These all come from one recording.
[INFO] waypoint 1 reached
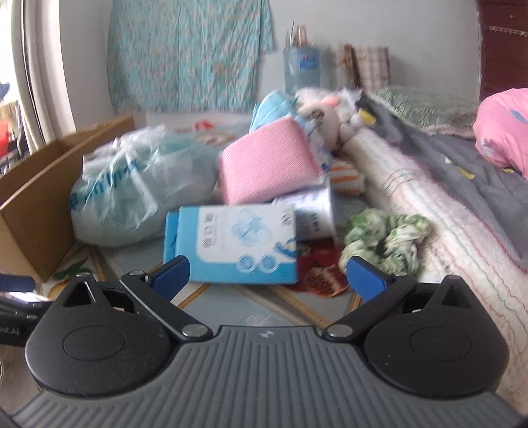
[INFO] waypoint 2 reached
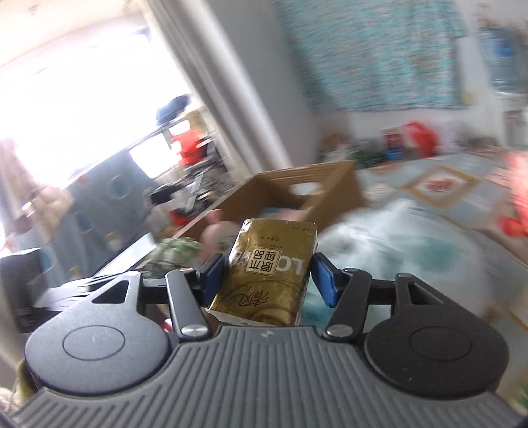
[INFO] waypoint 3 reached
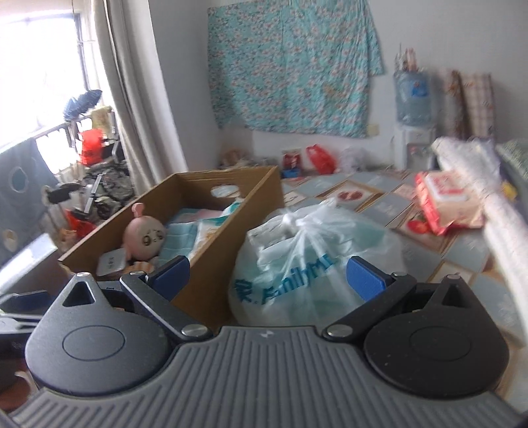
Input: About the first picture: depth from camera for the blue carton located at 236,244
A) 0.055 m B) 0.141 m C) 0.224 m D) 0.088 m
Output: C
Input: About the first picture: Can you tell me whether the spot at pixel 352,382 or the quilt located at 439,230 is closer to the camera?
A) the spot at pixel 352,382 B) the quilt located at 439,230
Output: A
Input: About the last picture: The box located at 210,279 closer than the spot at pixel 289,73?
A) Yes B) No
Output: A
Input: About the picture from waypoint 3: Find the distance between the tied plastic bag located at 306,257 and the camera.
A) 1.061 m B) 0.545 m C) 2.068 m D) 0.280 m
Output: D
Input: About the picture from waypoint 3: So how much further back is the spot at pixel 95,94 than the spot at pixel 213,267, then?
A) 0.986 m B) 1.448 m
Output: B
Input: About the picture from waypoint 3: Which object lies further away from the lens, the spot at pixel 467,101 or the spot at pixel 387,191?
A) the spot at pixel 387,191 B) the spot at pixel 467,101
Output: B
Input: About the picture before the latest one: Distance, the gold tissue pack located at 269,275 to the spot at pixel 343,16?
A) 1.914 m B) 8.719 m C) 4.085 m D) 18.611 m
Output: A
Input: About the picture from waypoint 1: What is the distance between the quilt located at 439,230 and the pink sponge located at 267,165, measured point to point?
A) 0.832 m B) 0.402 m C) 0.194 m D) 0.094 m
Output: C
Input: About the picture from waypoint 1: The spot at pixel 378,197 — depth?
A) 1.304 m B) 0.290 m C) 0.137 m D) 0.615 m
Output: B
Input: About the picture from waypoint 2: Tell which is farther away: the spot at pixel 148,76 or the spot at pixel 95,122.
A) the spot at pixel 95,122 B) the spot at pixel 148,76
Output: B
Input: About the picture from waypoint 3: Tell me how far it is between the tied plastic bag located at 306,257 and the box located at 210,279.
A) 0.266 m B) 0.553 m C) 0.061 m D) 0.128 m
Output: D
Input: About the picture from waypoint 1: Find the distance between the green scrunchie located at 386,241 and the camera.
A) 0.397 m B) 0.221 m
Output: B
